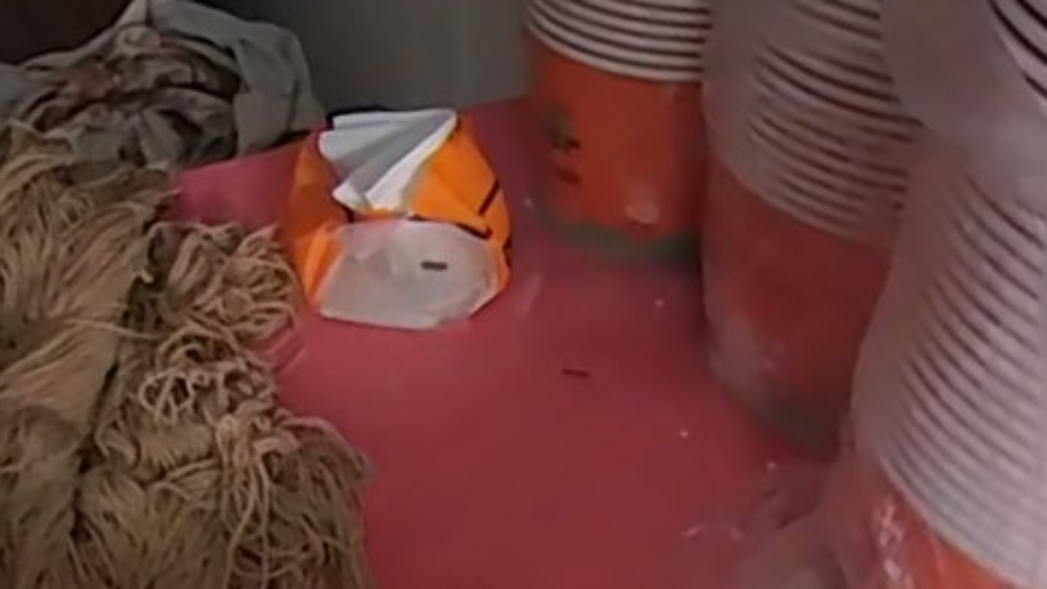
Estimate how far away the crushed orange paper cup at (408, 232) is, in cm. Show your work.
Opposite edges: (279, 225), (510, 224)
True size ≈ 12.9 cm
Apparent size = √((510 − 279)² + (225 − 224)²) = 231 px
Focal length ≈ 1250 px
Depth = focal length × true size / apparent size = 1250 × 12.9 / 231 = 69.8 cm
